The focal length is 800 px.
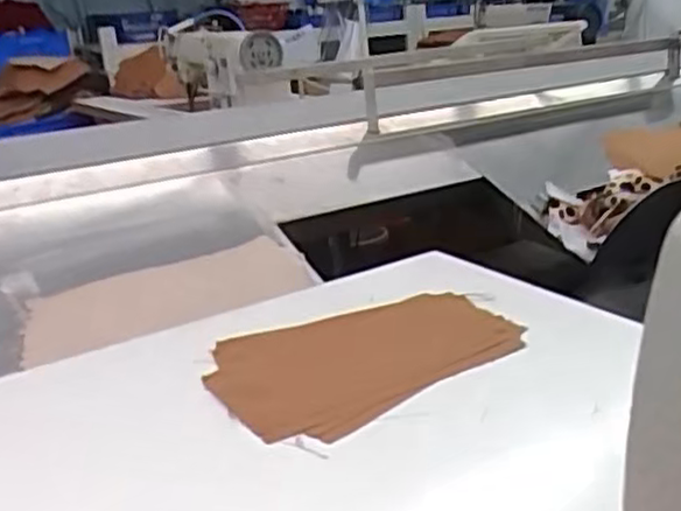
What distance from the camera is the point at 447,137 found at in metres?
1.213

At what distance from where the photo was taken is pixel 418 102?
4.306 feet

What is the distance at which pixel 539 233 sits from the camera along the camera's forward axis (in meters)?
1.098

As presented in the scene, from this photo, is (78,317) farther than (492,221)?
No

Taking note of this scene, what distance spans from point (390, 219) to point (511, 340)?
1.774ft

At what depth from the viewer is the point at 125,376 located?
23.10 inches

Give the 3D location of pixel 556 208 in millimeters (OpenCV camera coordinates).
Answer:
(297, -65, 1080)

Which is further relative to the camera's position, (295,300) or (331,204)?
(331,204)

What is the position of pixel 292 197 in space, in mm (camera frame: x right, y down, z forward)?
(-61, -74, 1034)

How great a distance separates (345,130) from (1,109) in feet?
5.499

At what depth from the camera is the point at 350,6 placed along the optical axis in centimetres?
214.4

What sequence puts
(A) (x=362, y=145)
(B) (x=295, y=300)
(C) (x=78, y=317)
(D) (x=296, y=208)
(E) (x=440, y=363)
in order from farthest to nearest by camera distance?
(A) (x=362, y=145) > (D) (x=296, y=208) > (C) (x=78, y=317) > (B) (x=295, y=300) > (E) (x=440, y=363)

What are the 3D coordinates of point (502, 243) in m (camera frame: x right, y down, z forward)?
(0.231, -0.017, 1.132)

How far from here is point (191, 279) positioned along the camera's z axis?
0.901 metres

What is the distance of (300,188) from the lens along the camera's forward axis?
3.418 ft

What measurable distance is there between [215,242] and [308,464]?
53.1 centimetres

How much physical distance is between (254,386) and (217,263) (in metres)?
0.384

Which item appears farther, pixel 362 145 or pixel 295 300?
pixel 362 145

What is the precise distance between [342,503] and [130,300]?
46.2 cm

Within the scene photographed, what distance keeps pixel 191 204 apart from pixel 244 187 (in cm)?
7.0

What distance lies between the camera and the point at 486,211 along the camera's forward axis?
113.1 cm

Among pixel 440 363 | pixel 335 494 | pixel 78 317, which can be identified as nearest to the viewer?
pixel 335 494

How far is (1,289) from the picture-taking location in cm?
83.2
